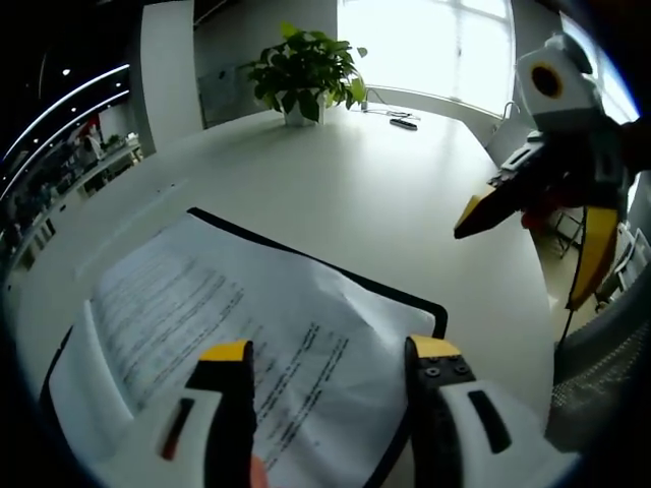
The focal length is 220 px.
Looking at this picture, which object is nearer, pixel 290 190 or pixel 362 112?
pixel 290 190

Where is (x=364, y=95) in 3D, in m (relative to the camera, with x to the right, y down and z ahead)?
(0.124, -0.516, 0.603)

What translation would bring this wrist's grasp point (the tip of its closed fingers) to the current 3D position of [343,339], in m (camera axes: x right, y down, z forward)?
(0.005, -0.003, 0.003)

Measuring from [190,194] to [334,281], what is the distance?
287mm

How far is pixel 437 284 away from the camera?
0.529 feet

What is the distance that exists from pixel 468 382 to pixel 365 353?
65mm

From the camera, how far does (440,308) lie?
14.3 centimetres

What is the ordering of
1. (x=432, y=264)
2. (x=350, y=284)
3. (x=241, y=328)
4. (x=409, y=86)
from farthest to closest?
1. (x=409, y=86)
2. (x=432, y=264)
3. (x=350, y=284)
4. (x=241, y=328)

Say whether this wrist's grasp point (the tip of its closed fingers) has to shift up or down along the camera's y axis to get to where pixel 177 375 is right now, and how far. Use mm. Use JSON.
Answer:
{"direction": "down", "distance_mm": 26}

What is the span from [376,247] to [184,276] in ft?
0.583

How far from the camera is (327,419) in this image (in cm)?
8.4

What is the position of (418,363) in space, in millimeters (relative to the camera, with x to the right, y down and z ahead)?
(39, 52, 77)

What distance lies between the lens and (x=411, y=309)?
0.455 ft

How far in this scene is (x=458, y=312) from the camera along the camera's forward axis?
14.0cm

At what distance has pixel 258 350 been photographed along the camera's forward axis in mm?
114

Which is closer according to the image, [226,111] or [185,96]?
[185,96]

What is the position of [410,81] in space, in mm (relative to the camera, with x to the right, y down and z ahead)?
(795, -1581, 1528)

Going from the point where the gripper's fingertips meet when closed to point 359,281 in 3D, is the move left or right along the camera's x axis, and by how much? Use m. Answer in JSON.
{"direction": "right", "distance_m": 0.021}

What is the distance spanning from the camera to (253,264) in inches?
6.67

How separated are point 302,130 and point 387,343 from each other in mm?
604

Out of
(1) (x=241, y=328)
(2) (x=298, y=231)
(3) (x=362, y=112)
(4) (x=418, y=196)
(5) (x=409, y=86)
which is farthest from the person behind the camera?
(5) (x=409, y=86)

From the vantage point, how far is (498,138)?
0.671 metres

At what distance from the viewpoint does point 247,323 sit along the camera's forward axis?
0.419 feet

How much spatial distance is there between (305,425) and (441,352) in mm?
78

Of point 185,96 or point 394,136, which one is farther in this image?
point 185,96

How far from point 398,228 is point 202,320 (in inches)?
7.80

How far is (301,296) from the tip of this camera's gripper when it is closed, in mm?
42
